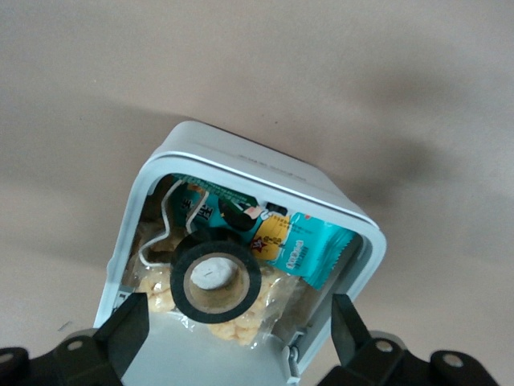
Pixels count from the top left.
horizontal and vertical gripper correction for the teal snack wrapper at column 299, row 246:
3.5 cm right, 3.0 cm up.
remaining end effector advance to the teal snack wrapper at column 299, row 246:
2.7 cm.
